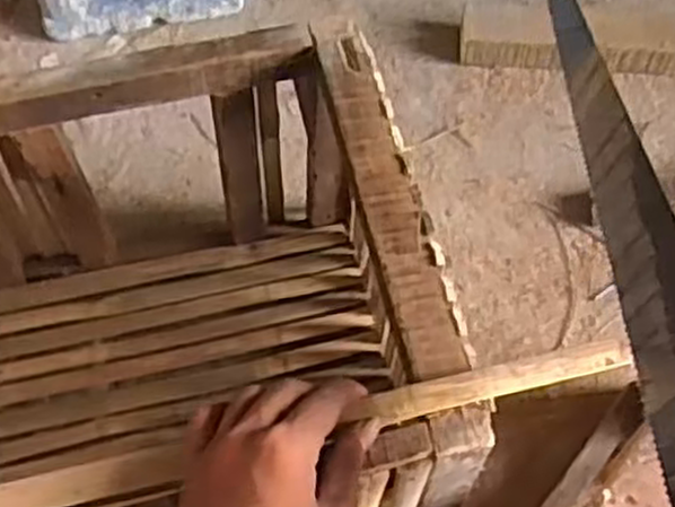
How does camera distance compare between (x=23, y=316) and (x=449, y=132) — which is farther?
(x=449, y=132)

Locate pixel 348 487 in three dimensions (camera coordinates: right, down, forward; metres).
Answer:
(0.005, 0.112, 0.427)

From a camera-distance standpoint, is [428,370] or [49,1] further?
[49,1]

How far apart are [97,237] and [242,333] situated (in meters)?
0.141

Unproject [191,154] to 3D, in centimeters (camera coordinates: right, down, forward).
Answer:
(-14.3, -9.7, 89.0)

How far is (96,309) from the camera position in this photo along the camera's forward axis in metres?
0.760

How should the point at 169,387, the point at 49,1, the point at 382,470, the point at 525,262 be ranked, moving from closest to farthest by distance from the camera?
1. the point at 382,470
2. the point at 169,387
3. the point at 525,262
4. the point at 49,1

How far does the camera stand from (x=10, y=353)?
0.742m

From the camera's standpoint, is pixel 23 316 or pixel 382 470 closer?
pixel 382 470

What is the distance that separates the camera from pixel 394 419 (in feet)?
1.530

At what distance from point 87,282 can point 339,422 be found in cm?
38.8

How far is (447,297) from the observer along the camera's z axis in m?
0.515

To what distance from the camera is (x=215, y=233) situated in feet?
2.848

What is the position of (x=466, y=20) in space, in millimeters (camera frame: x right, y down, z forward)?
(134, -241, 934)

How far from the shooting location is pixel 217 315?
77.1cm

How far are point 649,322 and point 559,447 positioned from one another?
25.3 centimetres

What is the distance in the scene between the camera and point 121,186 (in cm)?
87.4

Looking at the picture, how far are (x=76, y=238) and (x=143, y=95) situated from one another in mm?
175

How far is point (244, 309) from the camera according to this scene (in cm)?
77.7

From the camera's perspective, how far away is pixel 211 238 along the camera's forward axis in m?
0.868

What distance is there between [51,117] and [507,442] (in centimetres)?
43.9

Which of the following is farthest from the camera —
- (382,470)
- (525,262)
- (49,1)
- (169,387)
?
(49,1)

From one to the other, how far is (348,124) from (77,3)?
1.580 ft
